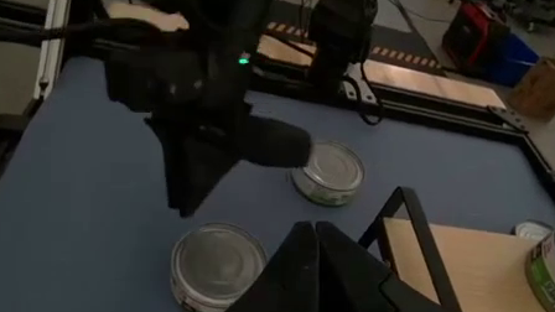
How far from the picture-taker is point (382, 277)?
2.84 inches

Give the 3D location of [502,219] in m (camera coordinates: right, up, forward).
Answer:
(0.302, -0.086, 0.543)

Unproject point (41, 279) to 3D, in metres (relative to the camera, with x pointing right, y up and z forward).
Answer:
(-0.196, -0.103, 0.328)

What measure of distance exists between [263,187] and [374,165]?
17.1 cm

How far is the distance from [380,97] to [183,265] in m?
0.457

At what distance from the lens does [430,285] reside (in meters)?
0.246

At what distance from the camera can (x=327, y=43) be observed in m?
0.577

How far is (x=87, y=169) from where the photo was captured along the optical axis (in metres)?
0.421

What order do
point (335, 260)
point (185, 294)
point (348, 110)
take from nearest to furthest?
point (335, 260) → point (185, 294) → point (348, 110)

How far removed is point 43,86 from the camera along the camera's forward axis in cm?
48.0

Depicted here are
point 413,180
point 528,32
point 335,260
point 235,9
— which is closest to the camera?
point 335,260

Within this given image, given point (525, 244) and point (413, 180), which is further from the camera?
point (413, 180)

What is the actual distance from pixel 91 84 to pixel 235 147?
339 millimetres

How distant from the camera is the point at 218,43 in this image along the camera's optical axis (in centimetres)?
28.8

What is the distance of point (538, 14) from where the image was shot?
4016 millimetres

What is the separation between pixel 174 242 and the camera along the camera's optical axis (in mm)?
387

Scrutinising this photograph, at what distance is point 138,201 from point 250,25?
0.717 ft

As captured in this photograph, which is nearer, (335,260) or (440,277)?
(335,260)

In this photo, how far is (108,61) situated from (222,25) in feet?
0.265

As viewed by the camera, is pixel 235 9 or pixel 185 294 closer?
pixel 235 9

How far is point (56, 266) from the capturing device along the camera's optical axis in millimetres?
339

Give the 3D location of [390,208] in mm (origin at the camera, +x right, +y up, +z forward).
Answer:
(76, -36, 272)

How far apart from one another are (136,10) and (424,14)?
321.9cm
